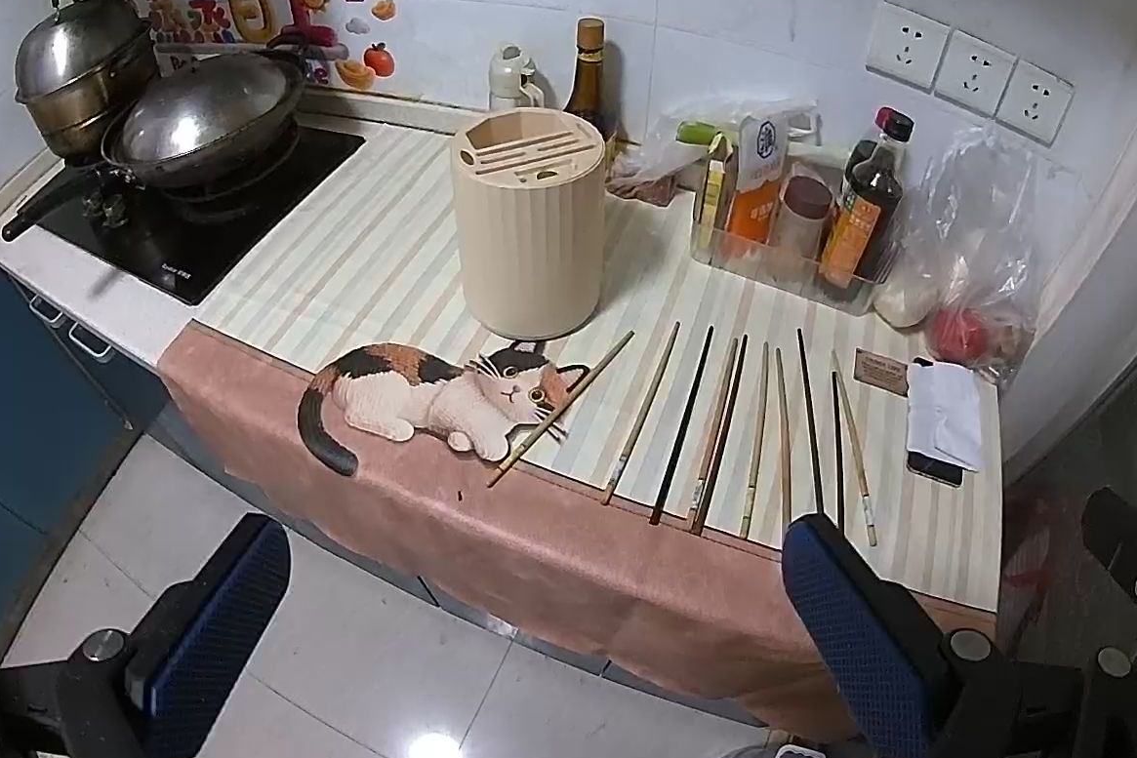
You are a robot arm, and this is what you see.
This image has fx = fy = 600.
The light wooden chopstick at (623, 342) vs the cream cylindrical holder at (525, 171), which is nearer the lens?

The cream cylindrical holder

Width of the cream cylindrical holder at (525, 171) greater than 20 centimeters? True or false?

False

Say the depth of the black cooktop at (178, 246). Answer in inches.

29.7 inches

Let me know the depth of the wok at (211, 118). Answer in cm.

70.2 centimeters

